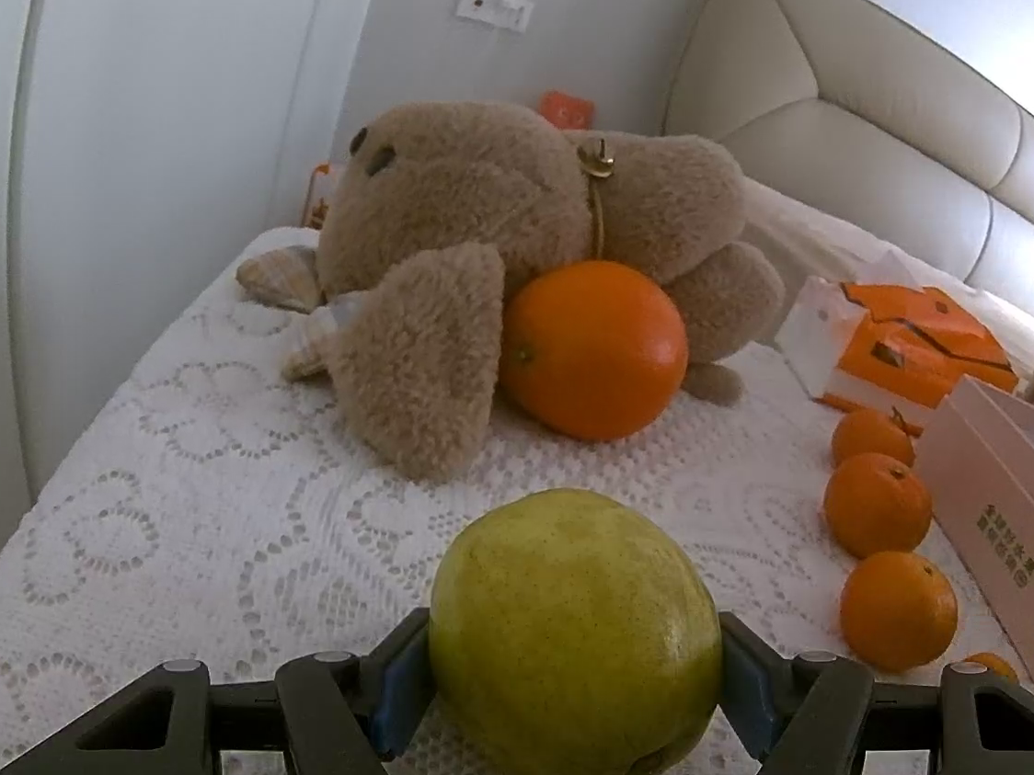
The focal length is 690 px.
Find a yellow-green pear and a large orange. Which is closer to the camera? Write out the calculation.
Yellow-green pear: pixel (568, 633), depth ≈ 11.0 cm
Large orange: pixel (591, 348), depth ≈ 24.1 cm
Comparison: 11.0 < 24.1
Closer: yellow-green pear
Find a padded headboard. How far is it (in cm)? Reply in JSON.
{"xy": [890, 109], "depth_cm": 137.5}
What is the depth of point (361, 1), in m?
1.207
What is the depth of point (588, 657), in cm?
10.8
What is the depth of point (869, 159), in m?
1.422
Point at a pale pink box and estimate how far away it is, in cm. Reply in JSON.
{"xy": [1019, 514], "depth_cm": 26.9}
